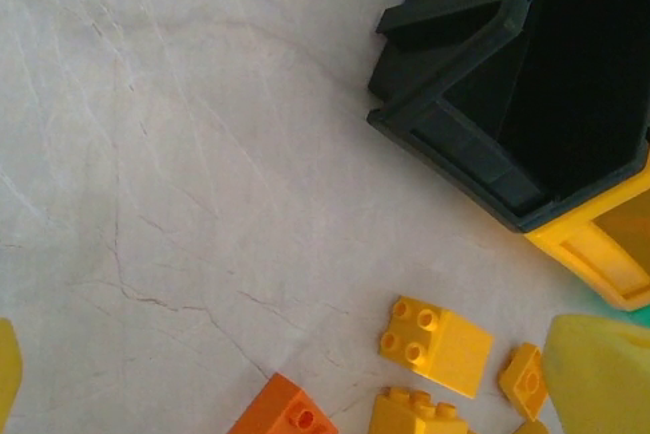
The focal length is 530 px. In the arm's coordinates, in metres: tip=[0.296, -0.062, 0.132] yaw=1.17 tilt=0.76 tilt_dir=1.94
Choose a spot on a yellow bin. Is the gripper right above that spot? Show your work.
Yellow bin: pixel (635, 243)
Where the gripper would land: (96, 257)
Error right in the picture ≈ 0.326 m
Error up in the picture ≈ -0.017 m (measured parallel to the ground, though from here the point appears above the landing spot)
Picture right, in the arm's axes = (cos(yaw), sin(yaw)) = (cos(1.17), sin(1.17)) = (0.390, 0.921)
Picture up, in the arm's axes = (-sin(yaw), cos(yaw)) = (-0.921, 0.390)
Move = error right · picture right + error up · picture up = 0.326 · (0.390, 0.921) + (-0.017) · (-0.921, 0.390) = (0.143, 0.294) m
Goal = tip + move = (0.296, -0.062) + (0.143, 0.294) = (0.439, 0.232) m
Distance to move = √(0.143² + 0.294²) = 0.327 m
Lined up (within 0.02 m)? 0.327 ≥ 0.02, so no
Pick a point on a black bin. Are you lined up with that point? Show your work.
Black bin: pixel (522, 63)
Where the gripper would land: (96, 257)
Error right in the picture ≈ 0.248 m
Error up in the picture ≈ 0.095 m
Picture right, in the arm's axes = (cos(yaw), sin(yaw)) = (cos(1.17), sin(1.17)) = (0.390, 0.921)
Picture up, in the arm's axes = (-sin(yaw), cos(yaw)) = (-0.921, 0.390)
Move = error right · picture right + error up · picture up = 0.248 · (0.390, 0.921) + 0.095 · (-0.921, 0.390) = (0.009, 0.265) m
Goal = tip + move = (0.296, -0.062) + (0.009, 0.265) = (0.305, 0.203) m
Distance to move = √(0.009² + 0.265²) = 0.265 m
Lined up (within 0.02 m)? 0.265 ≥ 0.02, so no
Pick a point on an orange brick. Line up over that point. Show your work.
Orange brick: pixel (281, 430)
Where the gripper would land: (96, 257)
Error right in the picture ≈ 0.066 m
Error up in the picture ≈ -0.072 m
Picture right, in the arm's axes = (cos(yaw), sin(yaw)) = (cos(1.17), sin(1.17)) = (0.390, 0.921)
Picture up, in the arm's axes = (-sin(yaw), cos(yaw)) = (-0.921, 0.390)
Move = error right · picture right + error up · picture up = 0.066 · (0.390, 0.921) + (-0.072) · (-0.921, 0.390) = (0.092, 0.033) m
Goal = tip + move = (0.296, -0.062) + (0.092, 0.033) = (0.388, -0.029) m
Distance to move = √(0.092² + 0.033²) = 0.098 m
Lined up to begin with (within 0.02 m)? 0.098 ≥ 0.02, so no
